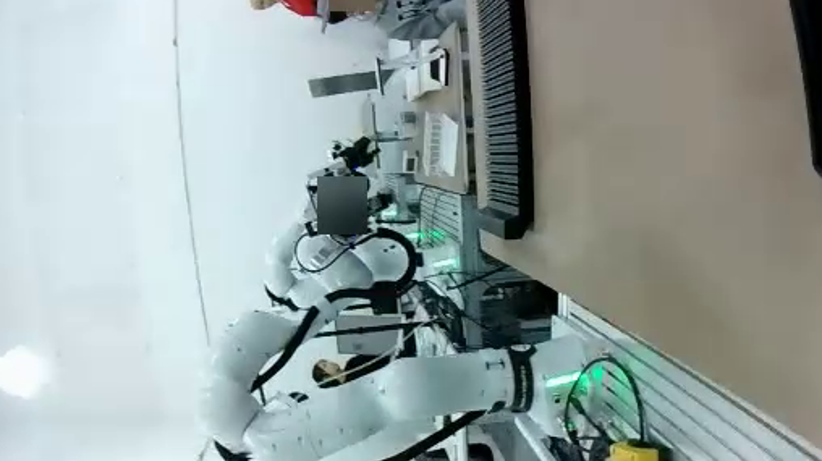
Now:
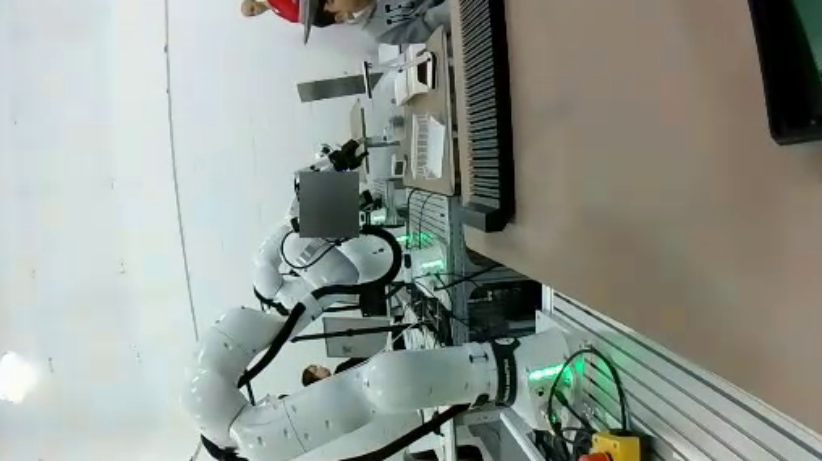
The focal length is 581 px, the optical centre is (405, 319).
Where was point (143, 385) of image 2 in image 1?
[151, 380]
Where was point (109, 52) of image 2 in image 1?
[117, 46]
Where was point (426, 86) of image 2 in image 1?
[439, 83]
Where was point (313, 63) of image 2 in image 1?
[323, 59]
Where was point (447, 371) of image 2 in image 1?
[463, 378]
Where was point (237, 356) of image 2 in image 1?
[250, 361]
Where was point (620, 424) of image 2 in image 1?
[638, 434]
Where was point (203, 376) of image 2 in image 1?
[216, 381]
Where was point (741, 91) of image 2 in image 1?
[780, 114]
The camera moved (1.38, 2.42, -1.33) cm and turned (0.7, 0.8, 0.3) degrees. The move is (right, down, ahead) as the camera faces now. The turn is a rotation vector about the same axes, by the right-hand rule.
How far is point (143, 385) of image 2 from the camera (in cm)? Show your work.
Match in image 1: (151, 380)
Lens distortion: too large to triangulate
Depth by eye ~ 558.4 cm
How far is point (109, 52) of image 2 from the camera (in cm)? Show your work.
Match in image 1: (117, 46)
Lens distortion: too large to triangulate
Depth by eye ~ 460.8 cm
